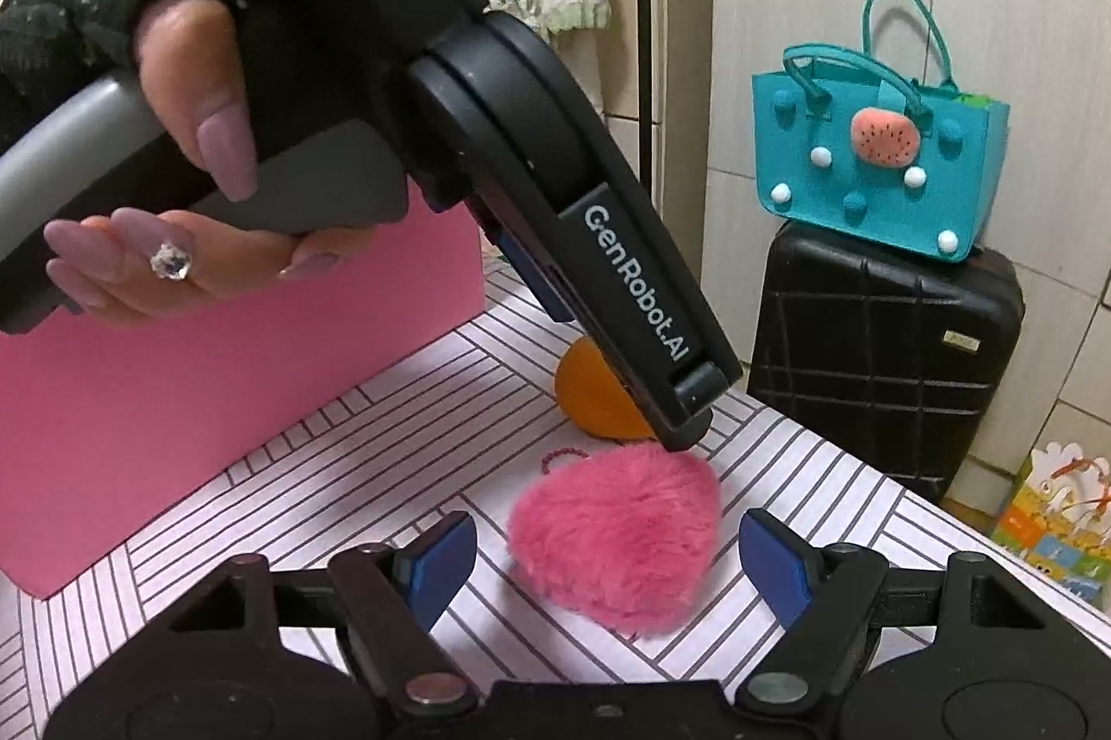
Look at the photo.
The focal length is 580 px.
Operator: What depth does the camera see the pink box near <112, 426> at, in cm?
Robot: Estimated at 16.0 centimetres.
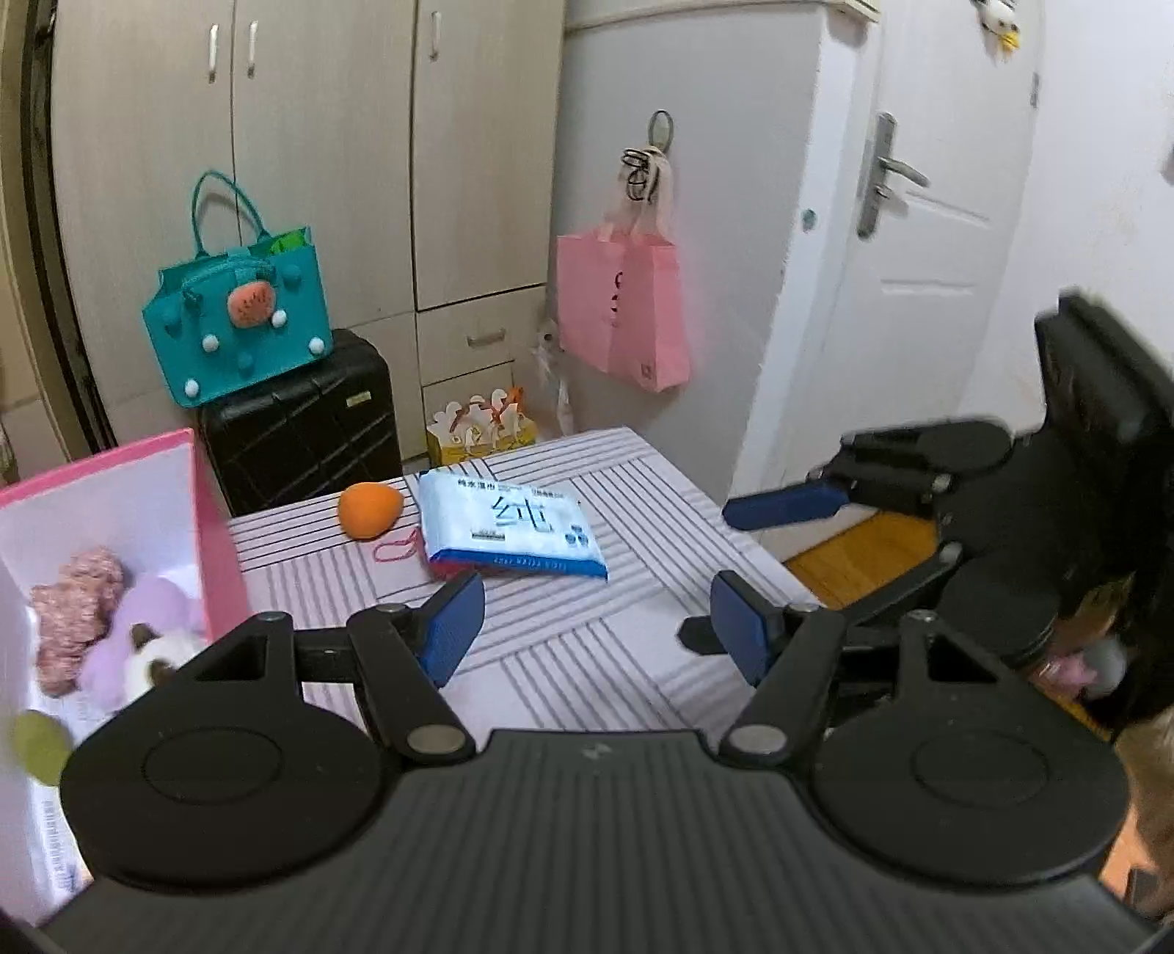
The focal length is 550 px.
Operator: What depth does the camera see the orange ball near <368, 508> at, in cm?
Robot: Estimated at 35.9 centimetres.
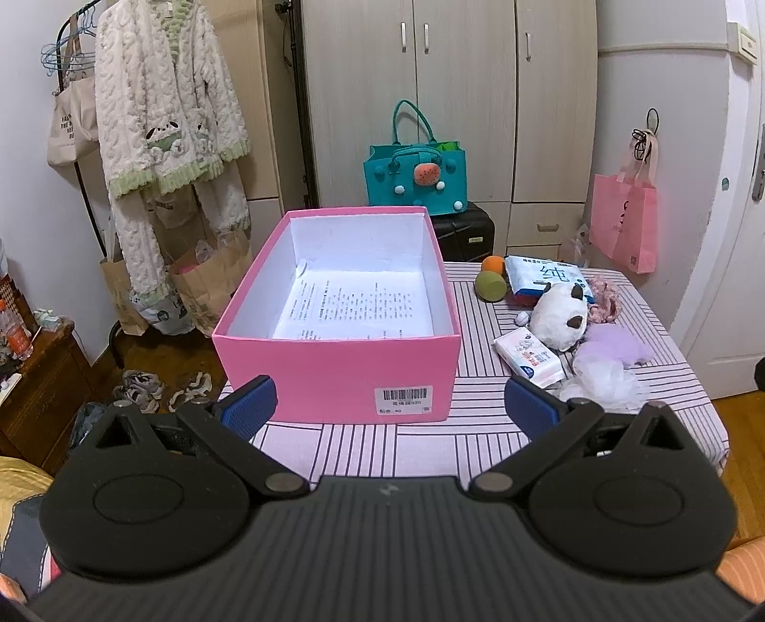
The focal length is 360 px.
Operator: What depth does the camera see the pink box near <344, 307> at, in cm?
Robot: Estimated at 48.0 centimetres.
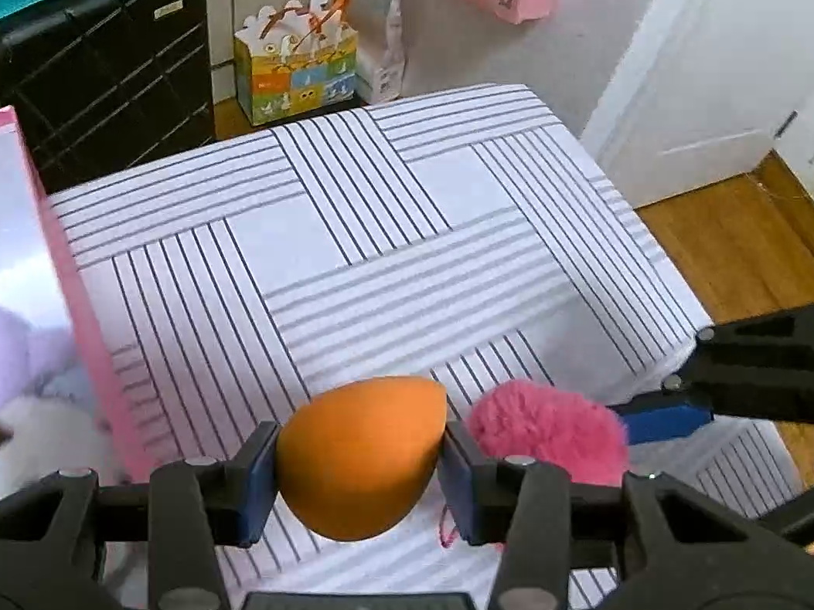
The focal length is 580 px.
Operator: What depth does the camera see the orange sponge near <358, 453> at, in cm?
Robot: Estimated at 12.7 centimetres.
